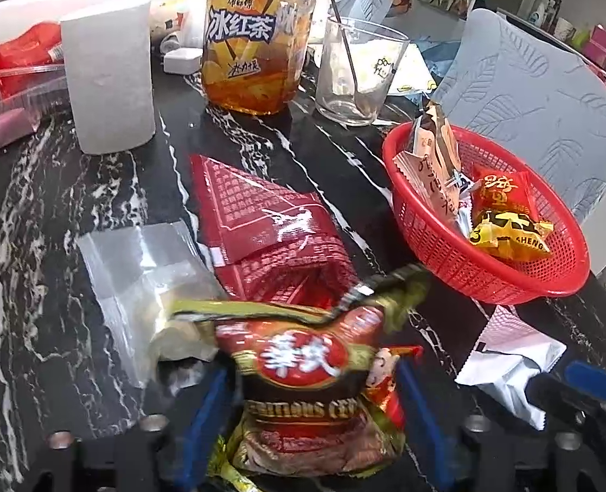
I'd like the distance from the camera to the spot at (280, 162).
Looks like 0.27 metres.
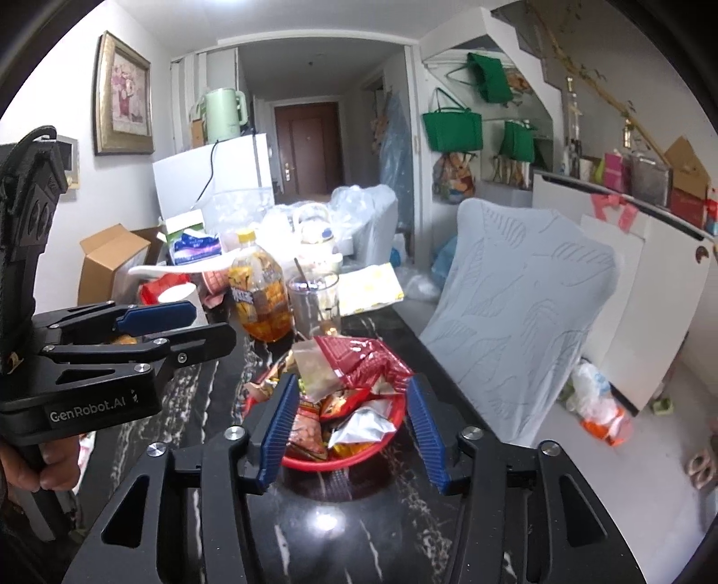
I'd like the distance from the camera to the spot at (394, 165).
Looks like 1.99 metres.
